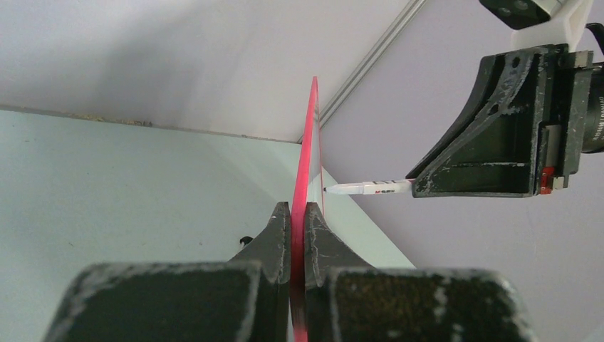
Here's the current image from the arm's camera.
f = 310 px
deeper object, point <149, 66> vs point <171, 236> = point <149, 66>
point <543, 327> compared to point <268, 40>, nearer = point <268, 40>
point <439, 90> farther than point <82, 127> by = 39.6 centimetres
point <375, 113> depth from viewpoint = 92.1 centimetres
